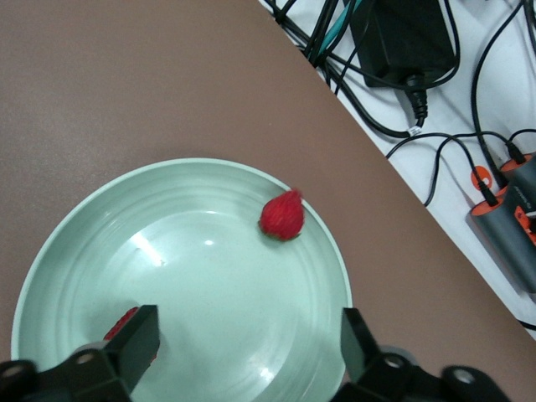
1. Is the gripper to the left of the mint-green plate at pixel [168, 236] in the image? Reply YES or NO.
NO
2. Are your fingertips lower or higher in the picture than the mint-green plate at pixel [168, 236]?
lower
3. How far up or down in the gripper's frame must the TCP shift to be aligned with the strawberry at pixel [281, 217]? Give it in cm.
4.9 up
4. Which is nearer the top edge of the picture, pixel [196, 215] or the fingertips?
pixel [196, 215]
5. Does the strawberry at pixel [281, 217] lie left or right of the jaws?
right
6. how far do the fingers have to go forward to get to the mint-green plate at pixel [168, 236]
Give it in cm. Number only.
5.7
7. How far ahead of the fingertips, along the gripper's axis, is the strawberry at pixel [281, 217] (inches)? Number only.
2.4
